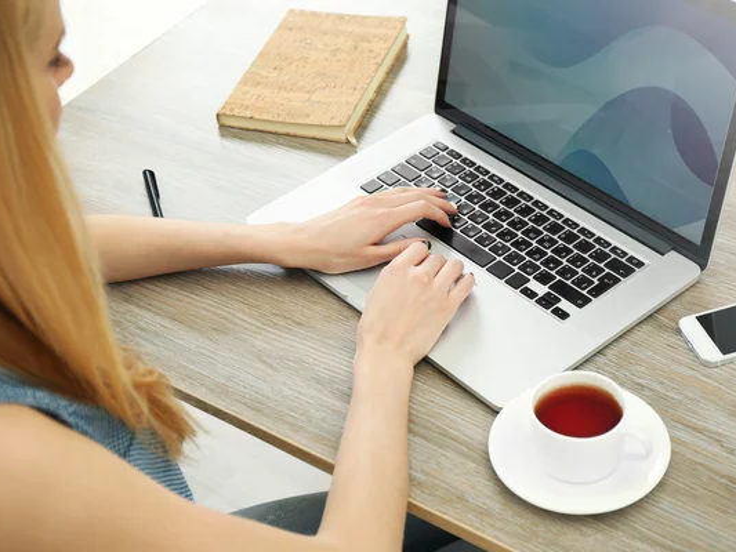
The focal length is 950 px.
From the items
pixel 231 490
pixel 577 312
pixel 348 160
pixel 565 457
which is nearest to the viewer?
pixel 565 457

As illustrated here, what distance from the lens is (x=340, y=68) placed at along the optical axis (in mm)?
1343

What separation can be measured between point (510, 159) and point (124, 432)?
0.58m

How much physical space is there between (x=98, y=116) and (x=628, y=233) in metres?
0.74

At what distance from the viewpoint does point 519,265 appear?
41.1 inches

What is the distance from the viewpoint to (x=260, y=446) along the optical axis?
74.5 inches

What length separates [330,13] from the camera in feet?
4.74

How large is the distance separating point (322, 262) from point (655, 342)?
1.20 ft

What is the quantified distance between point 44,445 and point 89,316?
5.3 inches

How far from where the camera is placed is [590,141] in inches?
42.7

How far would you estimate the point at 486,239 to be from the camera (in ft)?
3.56

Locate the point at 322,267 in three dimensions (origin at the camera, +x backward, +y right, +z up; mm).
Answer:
(-1061, -51, 10)

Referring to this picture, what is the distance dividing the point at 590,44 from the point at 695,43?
141mm

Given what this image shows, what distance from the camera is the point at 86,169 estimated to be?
1.24m

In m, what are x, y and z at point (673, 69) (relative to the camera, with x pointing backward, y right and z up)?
(-0.97, 0.31, 0.21)

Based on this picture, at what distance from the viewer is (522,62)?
1.13m

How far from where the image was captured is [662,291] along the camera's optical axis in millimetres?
1006

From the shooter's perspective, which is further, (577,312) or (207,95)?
(207,95)

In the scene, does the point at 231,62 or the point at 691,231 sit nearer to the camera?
the point at 691,231

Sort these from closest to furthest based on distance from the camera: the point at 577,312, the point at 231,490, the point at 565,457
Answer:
the point at 565,457, the point at 577,312, the point at 231,490

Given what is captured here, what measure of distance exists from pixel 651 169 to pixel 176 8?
8.11 feet

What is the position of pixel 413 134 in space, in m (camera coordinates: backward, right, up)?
(-1.24, 0.06, 0.18)
